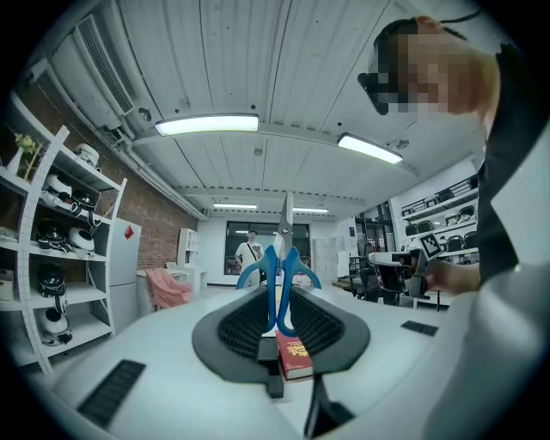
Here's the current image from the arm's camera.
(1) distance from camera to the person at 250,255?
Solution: The person at 250,255 sits about 255.1 cm away.
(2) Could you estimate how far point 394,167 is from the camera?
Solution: I'd estimate 211.1 cm.
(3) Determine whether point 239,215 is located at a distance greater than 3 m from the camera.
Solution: yes
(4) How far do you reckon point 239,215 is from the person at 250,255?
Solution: Straight line: 306.8 cm.
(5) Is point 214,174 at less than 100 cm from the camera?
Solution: no
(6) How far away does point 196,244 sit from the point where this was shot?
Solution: I'd say 406.1 cm.
